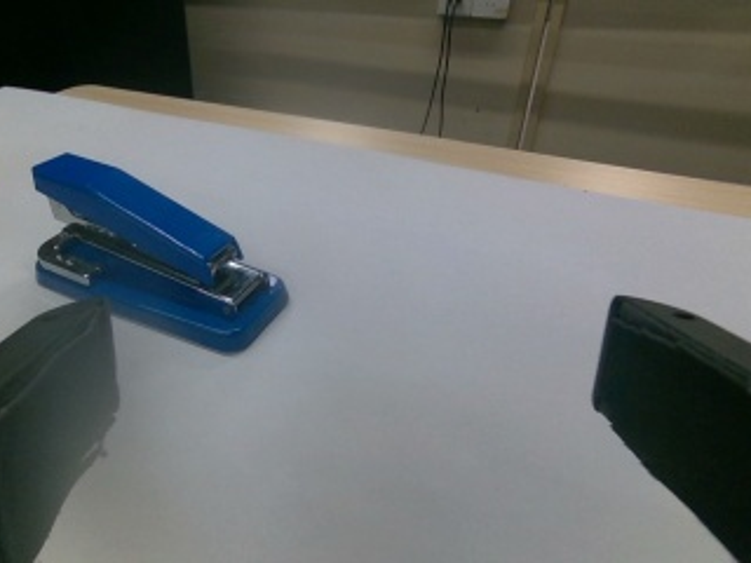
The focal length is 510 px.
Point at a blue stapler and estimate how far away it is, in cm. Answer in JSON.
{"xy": [139, 252], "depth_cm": 24.1}
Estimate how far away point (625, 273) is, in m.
0.257
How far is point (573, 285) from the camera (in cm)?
25.1
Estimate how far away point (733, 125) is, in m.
1.177
